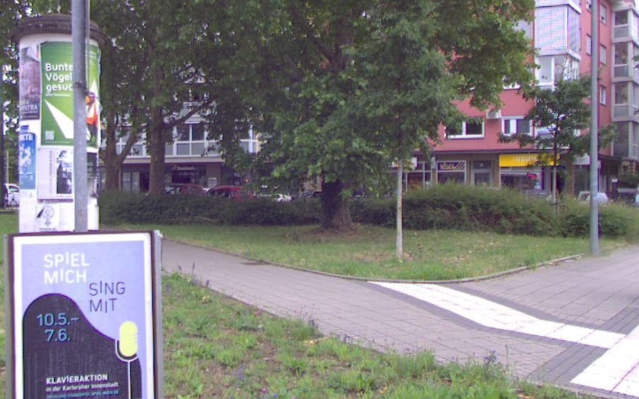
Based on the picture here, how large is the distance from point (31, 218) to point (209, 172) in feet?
125

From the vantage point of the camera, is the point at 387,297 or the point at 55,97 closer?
the point at 387,297

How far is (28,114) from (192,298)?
4.71 metres

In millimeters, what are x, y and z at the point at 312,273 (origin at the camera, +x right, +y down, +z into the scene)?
(-141, 1219, 12010)

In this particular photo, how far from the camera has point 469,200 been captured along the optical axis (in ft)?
77.8

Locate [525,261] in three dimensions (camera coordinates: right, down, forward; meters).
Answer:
(3.81, 1.13, 14.00)

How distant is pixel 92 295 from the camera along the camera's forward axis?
8.83 meters

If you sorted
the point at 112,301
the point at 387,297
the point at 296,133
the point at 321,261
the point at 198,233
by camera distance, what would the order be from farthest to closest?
the point at 198,233 > the point at 296,133 > the point at 321,261 > the point at 387,297 > the point at 112,301

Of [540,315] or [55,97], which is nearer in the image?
[540,315]

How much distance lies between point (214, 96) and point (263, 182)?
8395 mm

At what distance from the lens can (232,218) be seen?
2533 cm

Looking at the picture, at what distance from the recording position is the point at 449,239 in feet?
65.2

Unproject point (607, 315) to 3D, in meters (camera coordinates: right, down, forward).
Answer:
(3.34, 1.32, 8.93)

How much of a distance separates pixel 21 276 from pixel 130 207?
16720mm

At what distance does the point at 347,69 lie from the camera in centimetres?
1786

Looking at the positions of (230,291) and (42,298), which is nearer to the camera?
(42,298)

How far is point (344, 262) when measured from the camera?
12704 mm

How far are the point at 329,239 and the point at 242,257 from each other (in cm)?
545

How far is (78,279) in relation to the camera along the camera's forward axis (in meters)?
9.49

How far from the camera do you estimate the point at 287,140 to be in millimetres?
17430

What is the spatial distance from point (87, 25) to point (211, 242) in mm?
14715

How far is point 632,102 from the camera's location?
5566cm

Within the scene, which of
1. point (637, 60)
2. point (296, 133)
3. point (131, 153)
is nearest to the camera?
point (296, 133)
